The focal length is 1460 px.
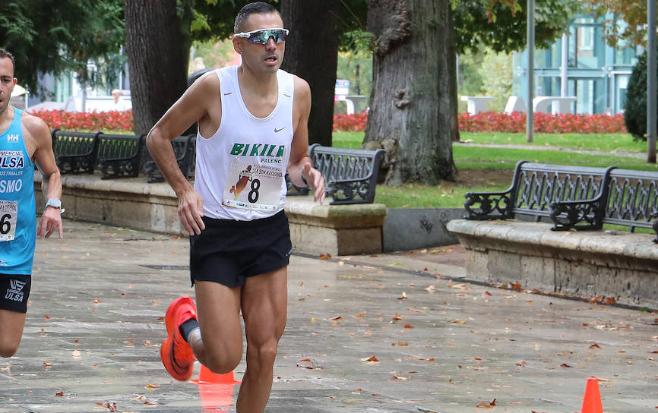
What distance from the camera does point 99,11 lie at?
116 feet

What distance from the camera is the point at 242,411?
18.0 ft

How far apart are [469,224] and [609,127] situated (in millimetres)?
29031

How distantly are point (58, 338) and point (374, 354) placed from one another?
2050 millimetres

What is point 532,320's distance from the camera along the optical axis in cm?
1120

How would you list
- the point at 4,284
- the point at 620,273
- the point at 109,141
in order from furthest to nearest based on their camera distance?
the point at 109,141 → the point at 620,273 → the point at 4,284

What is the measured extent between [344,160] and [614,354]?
303 inches

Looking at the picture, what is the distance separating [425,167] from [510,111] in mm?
42867

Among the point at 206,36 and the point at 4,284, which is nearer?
the point at 4,284

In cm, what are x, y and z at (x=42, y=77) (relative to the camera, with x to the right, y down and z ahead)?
(-774, -350, 3988)

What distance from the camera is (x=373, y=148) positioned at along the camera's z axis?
60.1ft

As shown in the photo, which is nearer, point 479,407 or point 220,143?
point 220,143

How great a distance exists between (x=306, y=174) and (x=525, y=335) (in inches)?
198

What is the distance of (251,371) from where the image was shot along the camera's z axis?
5431mm

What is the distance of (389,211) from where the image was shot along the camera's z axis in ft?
53.0

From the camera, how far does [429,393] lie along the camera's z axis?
7.86 metres

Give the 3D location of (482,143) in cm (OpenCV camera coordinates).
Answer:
(367, -151, 3489)

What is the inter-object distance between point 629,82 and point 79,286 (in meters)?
18.0

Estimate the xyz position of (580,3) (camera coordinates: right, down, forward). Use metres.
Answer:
(7.93, -6.42, 45.89)

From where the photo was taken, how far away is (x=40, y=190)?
71.7ft

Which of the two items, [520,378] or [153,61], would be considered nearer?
[520,378]

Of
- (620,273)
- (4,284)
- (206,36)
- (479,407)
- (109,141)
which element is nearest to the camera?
(4,284)

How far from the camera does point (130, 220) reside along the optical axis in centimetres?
1945
